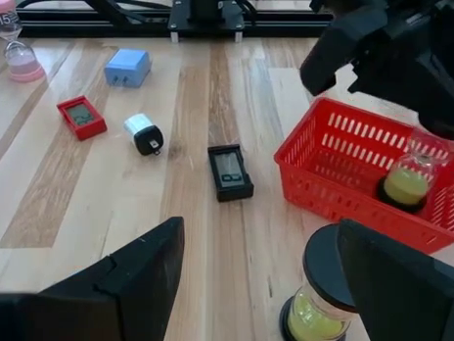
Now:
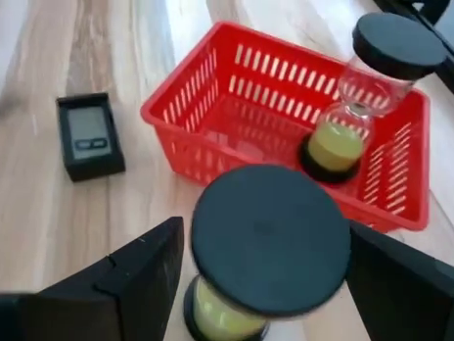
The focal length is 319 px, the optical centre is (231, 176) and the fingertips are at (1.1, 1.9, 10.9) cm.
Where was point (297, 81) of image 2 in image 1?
[376, 139]
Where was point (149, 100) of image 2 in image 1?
[279, 148]
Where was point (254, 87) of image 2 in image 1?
[341, 142]
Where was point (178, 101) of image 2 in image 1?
[292, 150]
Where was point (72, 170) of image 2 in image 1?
[220, 195]
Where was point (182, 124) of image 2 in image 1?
[295, 166]
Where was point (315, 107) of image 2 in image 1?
[389, 157]
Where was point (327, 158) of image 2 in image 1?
[400, 194]
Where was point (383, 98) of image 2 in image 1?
[443, 151]
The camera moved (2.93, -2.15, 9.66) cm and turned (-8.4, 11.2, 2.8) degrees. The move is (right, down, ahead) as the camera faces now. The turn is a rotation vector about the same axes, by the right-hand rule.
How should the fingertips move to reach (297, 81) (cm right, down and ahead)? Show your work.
In image 1: (376, 139)
Lens distortion: small
Without the rotation = (376, 139) rotated by (8.4, -11.2, -2.8) degrees = (306, 89)
Parallax in x = 306 - 297 = 9 px, too small to triangulate
Depth by eye ≈ 23.6 cm
Right of the camera = (x - centre x) × depth / focal length = (297 - 231) × 23.6 / 319 = 4.9 cm
Down from the camera = (y - centre y) × depth / focal length = (81 - 176) × 23.6 / 319 = -7.0 cm
Offset = (right, down, depth) - fingertips = (4.9, -7.0, 23.6) - (1.1, 1.9, 10.9) = (3.8, -8.9, 12.7) cm
Would closing now pinch that exact spot? no
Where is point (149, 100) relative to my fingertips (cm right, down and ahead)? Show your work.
In image 1: (279, 148)
Lens distortion: small
Without the rotation = (279, 148) rotated by (8.4, -11.2, -2.8) degrees = (214, 99)
Parallax in x = 214 - 149 = 65 px
Pixels from centre = 214 - 231 = -17 px
Depth = (focal length × move right - pixels from centre × move ahead) / parallax = (319 × 2.93 - (-17) × 9.66) / 65 = (934.67 - (-164.22)) / 65 = 1098.89 / 65 = 16.9 cm
Right of the camera = (x - centre x) × depth / focal length = (149 - 231) × 16.9 / 319 = -4.3 cm
Down from the camera = (y - centre y) × depth / focal length = (100 - 176) × 16.9 / 319 = -4.0 cm
Offset = (right, down, depth) - fingertips = (-4.3, -4.0, 16.9) - (1.1, 1.9, 10.9) = (-5.4, -5.9, 6.0) cm
Would closing now pinch that exact spot? no
